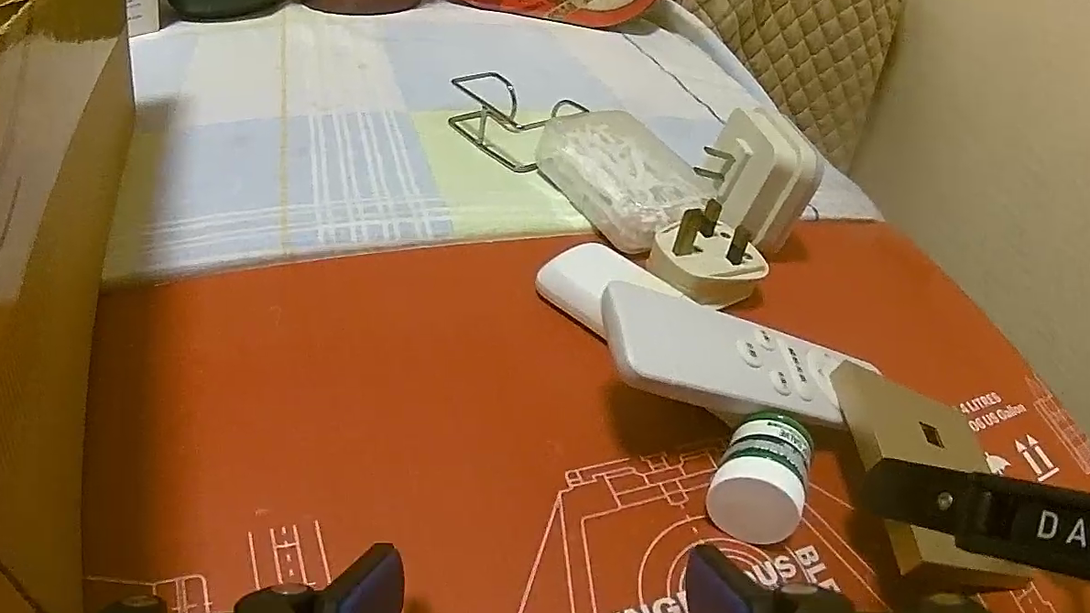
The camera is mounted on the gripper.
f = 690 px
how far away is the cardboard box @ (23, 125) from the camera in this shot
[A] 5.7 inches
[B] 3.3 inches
A
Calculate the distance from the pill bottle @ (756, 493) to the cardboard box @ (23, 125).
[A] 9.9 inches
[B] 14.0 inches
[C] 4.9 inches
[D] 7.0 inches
A
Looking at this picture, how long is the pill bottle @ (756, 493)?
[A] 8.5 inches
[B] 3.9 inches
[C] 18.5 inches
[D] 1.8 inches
D
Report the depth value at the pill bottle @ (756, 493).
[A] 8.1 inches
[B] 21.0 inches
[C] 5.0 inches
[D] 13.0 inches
A
